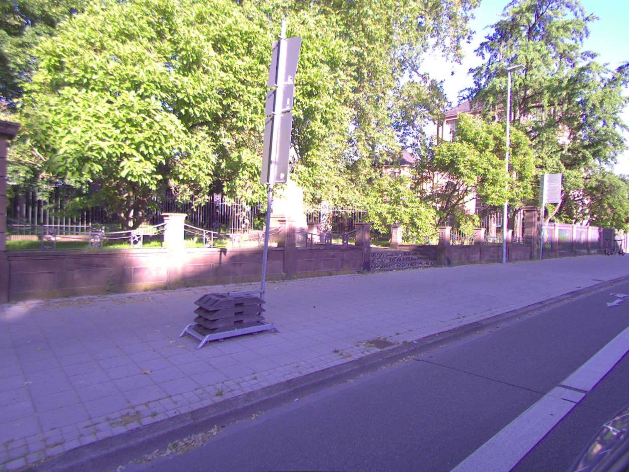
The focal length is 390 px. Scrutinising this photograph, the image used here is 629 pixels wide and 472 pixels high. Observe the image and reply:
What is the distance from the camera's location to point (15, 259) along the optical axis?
607 cm

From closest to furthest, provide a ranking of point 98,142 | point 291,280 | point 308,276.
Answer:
point 98,142
point 291,280
point 308,276

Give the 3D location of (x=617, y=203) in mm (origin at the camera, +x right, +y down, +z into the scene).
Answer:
(26139, -2669, 34580)

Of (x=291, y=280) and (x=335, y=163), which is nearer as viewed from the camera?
(x=291, y=280)

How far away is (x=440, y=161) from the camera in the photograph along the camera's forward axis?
19.1m

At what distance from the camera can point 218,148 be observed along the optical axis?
10.9m

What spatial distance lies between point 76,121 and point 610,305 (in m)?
10.5

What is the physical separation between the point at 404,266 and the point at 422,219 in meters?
5.73

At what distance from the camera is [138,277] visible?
24.2ft

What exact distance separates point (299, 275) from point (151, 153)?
16.8 feet

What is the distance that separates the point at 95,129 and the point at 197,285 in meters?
3.69

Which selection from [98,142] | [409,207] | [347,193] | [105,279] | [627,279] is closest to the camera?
[98,142]

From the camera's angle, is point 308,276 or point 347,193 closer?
point 308,276

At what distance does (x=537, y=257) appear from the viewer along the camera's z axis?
21.0 metres

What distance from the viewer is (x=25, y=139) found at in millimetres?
5713

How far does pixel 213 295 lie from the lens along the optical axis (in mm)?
7238

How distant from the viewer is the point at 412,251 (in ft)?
50.7

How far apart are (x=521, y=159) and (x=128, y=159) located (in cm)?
1918

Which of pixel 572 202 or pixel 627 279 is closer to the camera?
pixel 627 279

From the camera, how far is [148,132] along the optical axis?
5.76m

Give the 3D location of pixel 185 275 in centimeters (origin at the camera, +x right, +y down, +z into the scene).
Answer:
(-266, 79, 796)

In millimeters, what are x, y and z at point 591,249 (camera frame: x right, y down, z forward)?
(19902, 935, 28750)

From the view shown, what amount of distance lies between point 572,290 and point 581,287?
0.83 metres
